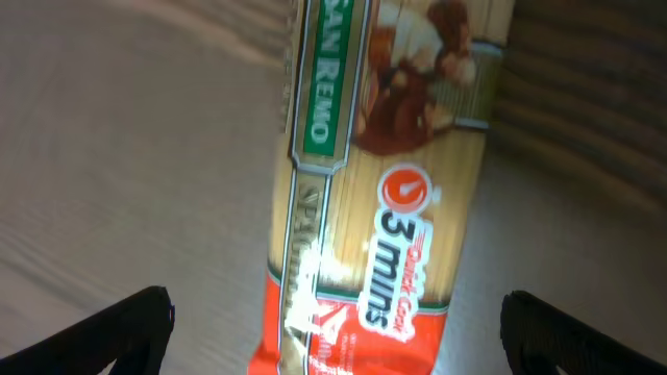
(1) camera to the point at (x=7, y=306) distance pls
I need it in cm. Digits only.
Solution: 24.3
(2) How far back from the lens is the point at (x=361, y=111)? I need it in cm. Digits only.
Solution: 12.9
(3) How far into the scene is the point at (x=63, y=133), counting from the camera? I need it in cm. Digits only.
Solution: 20.4
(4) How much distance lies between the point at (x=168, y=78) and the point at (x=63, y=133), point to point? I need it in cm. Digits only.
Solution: 8.3
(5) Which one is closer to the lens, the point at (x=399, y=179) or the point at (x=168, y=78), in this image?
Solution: point at (x=399, y=179)
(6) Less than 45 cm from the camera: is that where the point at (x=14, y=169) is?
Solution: yes
